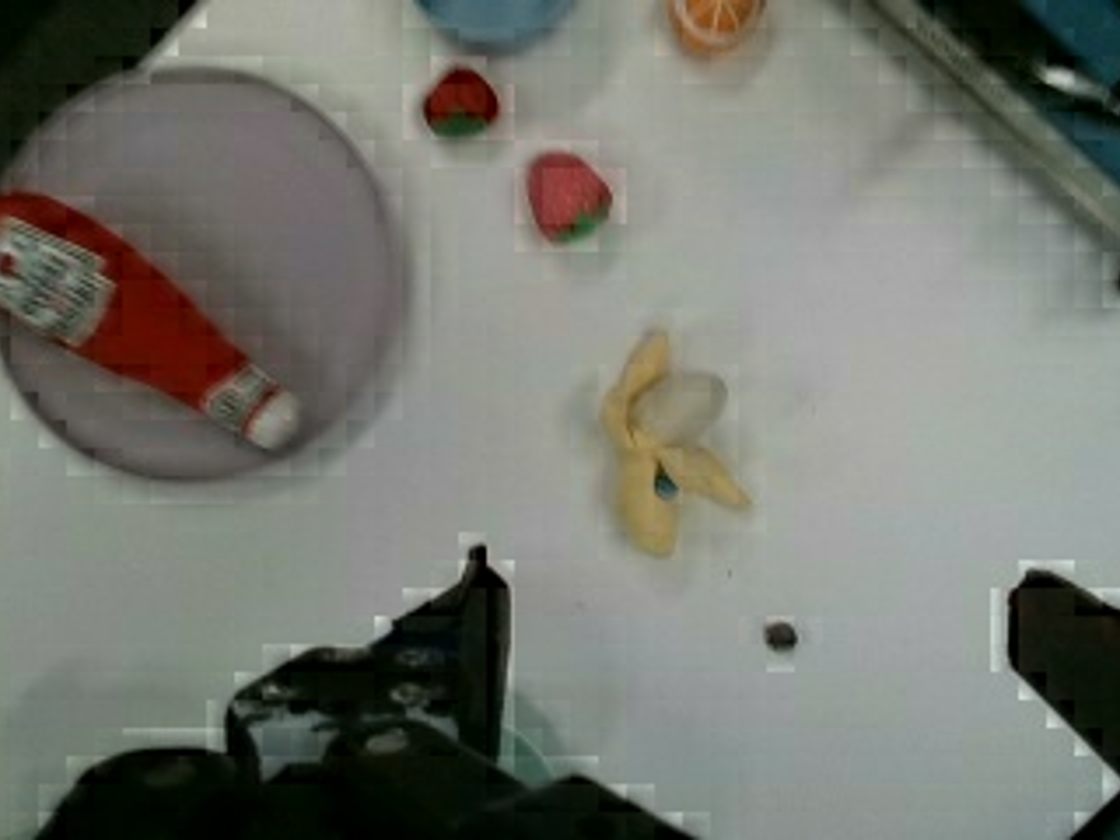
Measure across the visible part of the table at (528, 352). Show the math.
True span: about 39.0 cm
Endpoints: (528, 54), (528, 740)
Apparent span = 740 - 54 = 686 px
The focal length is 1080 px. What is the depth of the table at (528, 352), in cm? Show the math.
Distance from the camera = focal length * true span / apparent span = 1080 * 39.0 / 686 = 61.4 cm
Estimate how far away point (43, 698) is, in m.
0.61
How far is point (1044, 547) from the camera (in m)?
0.63
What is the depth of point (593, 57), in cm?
61.0
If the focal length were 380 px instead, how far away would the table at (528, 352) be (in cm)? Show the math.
Distance from the camera = focal length * true span / apparent span = 380 * 39.0 / 686 = 21.6 cm
